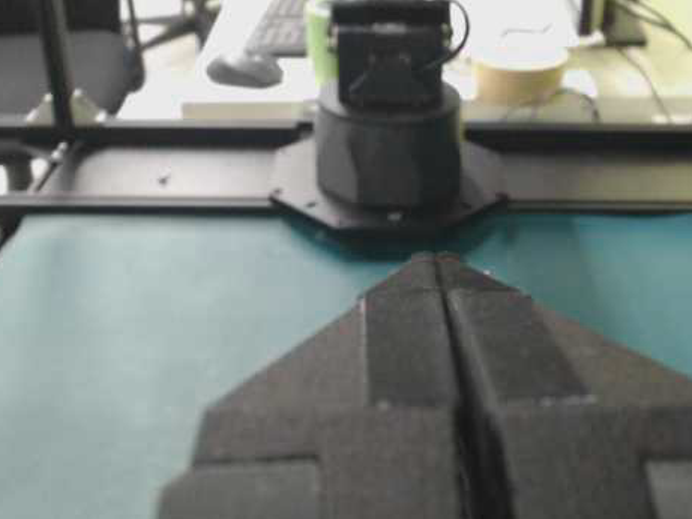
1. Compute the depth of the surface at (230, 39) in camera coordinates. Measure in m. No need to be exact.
1.15 m
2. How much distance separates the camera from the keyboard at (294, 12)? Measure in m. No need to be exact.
1.22 m
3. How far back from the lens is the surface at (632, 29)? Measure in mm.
1160 mm
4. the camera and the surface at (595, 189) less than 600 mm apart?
No
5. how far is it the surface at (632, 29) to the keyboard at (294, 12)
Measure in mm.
414 mm
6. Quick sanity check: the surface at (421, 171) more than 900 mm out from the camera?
No
